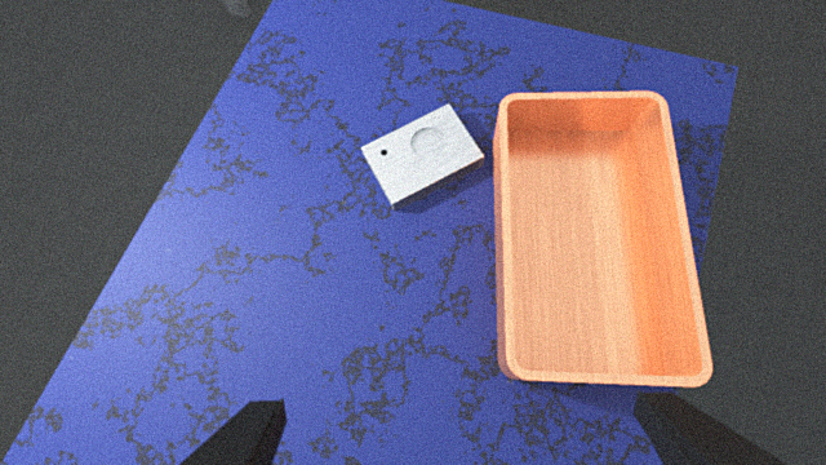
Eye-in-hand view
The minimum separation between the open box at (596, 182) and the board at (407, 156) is 1.0 centimeters.
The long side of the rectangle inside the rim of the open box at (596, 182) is 22.3 centimeters.
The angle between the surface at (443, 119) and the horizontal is 0 deg.
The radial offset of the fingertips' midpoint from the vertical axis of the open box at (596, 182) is 16.4 centimeters.
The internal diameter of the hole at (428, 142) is 3.3 centimeters.
